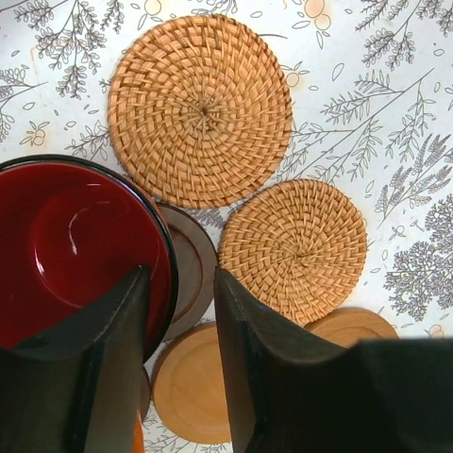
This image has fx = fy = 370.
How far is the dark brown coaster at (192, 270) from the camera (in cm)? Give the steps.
True size ≈ 7.3 cm
Edges: (187, 213), (191, 326)
Apparent size = sqrt((191 - 187)^2 + (326 - 213)^2) = 113 px
Distance = focal length * true size / apparent size = 370 * 7.3 / 113 = 23.9 cm
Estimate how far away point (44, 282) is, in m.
0.178
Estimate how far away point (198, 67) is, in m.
0.205
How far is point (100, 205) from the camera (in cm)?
17.8
